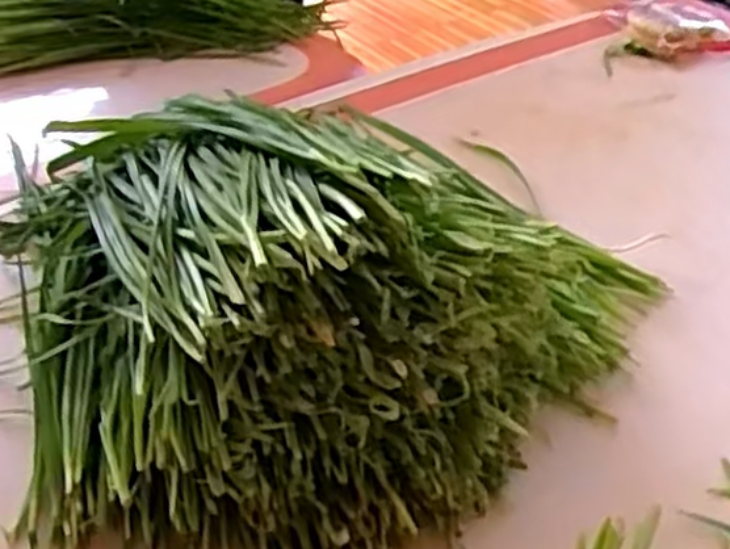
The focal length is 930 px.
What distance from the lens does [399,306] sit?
38.0 cm

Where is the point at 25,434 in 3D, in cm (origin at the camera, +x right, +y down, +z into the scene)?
(-17.0, 8.0, 45.8)

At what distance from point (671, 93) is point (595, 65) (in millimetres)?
70

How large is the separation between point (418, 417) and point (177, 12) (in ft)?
1.766

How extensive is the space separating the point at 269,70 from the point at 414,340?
458 millimetres

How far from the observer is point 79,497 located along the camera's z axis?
383 millimetres

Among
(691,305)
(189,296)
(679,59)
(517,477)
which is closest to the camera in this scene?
(189,296)

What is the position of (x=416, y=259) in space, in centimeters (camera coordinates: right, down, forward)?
(2.1, -0.6, 37.6)

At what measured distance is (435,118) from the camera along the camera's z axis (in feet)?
2.260

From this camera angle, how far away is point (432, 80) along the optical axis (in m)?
0.746

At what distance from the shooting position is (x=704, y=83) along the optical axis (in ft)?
2.418

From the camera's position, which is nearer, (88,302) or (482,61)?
(88,302)

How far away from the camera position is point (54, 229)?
52.8 centimetres

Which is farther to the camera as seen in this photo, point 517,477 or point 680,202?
point 680,202

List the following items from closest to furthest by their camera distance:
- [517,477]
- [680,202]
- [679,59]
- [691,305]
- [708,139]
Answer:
1. [517,477]
2. [691,305]
3. [680,202]
4. [708,139]
5. [679,59]

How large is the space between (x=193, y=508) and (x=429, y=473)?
99 millimetres

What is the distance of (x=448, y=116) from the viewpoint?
2.250 ft

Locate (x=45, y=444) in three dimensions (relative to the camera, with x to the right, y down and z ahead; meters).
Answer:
(-0.144, 0.077, 0.412)

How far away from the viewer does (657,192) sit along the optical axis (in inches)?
24.18

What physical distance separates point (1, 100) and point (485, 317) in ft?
1.857

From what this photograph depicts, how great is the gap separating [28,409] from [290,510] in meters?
0.174

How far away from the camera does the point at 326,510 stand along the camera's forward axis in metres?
0.374
